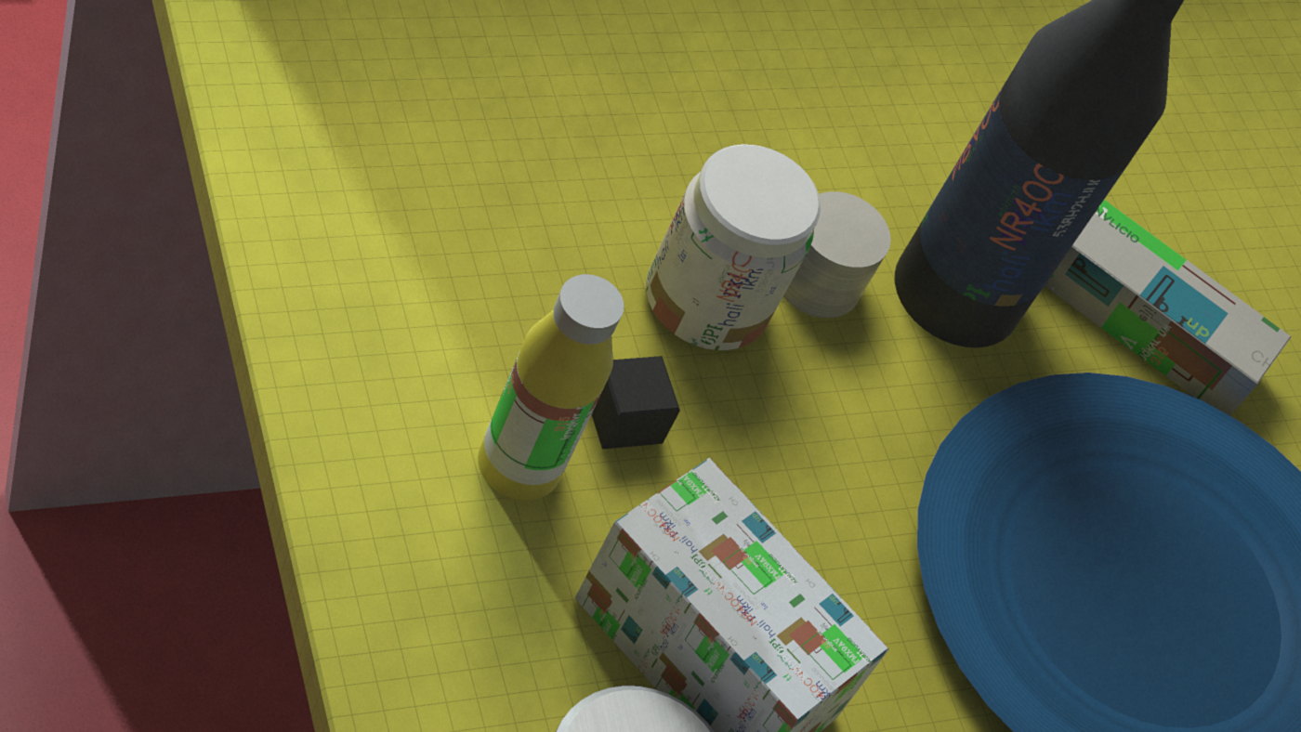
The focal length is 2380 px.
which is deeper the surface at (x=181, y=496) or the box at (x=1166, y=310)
surface at (x=181, y=496)
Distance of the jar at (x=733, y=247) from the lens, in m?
1.20
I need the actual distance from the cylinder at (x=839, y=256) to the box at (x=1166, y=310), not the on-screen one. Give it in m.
0.20
